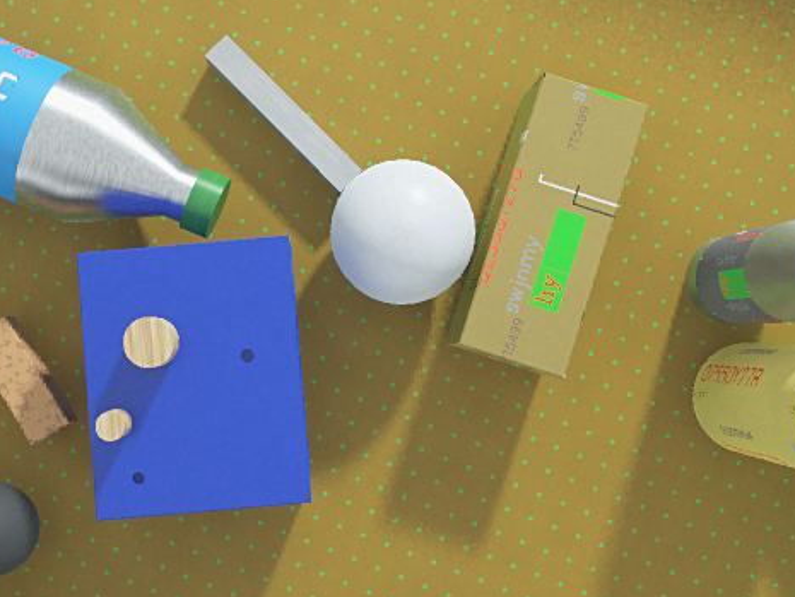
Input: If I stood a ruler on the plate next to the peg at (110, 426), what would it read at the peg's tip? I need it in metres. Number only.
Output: 0.02
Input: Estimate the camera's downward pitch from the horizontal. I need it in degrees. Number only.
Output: 85
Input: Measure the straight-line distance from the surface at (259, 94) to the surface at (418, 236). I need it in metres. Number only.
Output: 0.11
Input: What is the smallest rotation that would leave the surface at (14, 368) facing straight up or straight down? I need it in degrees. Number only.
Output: 0
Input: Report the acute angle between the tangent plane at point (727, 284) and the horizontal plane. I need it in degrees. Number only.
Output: 90
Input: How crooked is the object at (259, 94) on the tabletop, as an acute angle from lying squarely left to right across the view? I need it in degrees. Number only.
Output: 45
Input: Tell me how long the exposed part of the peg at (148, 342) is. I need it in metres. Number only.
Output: 0.02
